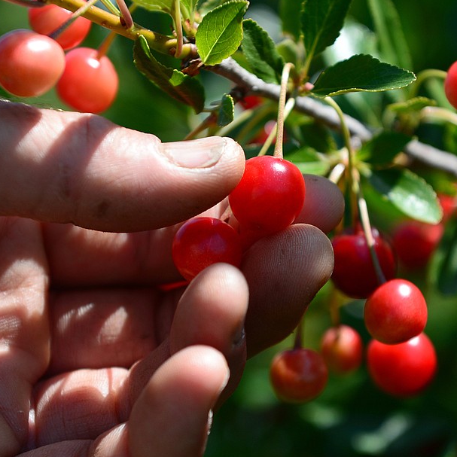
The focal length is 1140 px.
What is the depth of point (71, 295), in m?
0.308
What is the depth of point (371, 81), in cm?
24.2
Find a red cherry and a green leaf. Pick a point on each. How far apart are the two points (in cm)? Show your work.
Red cherry: at (268, 196), depth ≈ 23.6 cm
Green leaf: at (361, 77), depth ≈ 24.3 cm
Difference in the image plane ≈ 3.3 cm
Depth difference = 24.3 - 23.6 = 0.7 cm
Distance = sqrt(difference in the image plane^2 + depth difference^2) = sqrt(3.3^2 + 0.7^2) = 3.4 cm
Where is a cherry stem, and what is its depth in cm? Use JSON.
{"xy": [357, 191], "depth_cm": 26.4}
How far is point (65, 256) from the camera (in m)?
0.307
